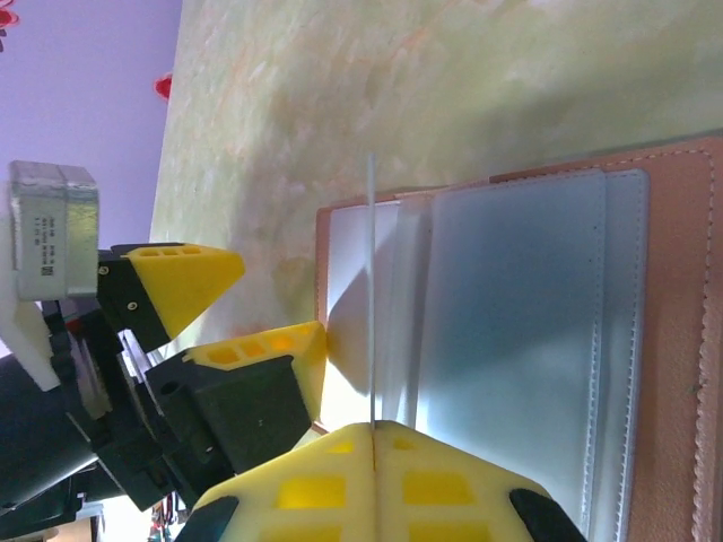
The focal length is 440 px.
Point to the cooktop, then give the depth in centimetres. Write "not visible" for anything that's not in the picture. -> not visible
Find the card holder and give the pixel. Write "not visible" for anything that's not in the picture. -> (531,340)
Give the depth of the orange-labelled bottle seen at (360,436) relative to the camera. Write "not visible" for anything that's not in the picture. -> not visible
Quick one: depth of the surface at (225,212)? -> 34.2 cm
